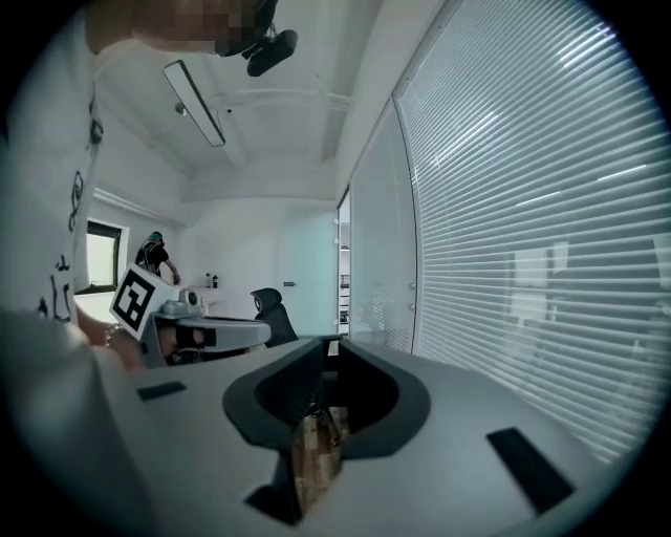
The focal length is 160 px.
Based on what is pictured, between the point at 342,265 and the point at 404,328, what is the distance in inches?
81.87

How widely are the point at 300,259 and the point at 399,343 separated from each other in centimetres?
215.4

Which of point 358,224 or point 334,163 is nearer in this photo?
point 358,224

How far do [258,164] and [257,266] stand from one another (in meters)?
2.070

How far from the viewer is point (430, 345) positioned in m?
0.555

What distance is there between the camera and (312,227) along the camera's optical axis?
2.746 metres

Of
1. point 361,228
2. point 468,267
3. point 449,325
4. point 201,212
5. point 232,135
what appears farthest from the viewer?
point 201,212

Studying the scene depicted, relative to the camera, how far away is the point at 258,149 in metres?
2.461

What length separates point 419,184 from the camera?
0.656 metres

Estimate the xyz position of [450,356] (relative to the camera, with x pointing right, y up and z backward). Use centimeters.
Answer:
(41.3, -33.9, -44.5)

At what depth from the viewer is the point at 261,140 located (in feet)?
7.418

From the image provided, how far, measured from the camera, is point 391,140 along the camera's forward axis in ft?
2.857

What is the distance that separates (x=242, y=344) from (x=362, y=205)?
1.536 m

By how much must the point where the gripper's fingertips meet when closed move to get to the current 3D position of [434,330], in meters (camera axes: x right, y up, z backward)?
(0.407, -0.226, -0.440)

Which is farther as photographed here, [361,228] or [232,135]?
[232,135]

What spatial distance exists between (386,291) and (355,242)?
0.791 m

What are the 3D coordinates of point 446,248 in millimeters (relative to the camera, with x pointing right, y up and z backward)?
(413, 50, -519)

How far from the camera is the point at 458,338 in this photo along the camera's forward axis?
0.427m

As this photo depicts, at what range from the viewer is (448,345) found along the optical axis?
466 millimetres

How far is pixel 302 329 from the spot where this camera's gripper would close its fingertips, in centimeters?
270.3

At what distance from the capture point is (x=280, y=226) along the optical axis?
265.1 cm

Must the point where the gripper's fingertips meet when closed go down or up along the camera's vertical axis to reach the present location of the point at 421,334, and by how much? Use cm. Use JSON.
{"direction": "down", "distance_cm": 27.0}

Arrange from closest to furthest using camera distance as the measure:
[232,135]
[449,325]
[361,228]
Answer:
[449,325]
[361,228]
[232,135]

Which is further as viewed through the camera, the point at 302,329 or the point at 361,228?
the point at 302,329

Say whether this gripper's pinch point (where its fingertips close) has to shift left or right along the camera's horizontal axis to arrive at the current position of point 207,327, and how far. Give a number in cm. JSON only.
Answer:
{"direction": "left", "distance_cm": 12.3}

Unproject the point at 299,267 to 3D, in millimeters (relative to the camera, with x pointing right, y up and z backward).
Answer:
(-602, -108, -2628)

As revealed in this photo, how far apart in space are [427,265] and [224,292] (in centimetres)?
290.9
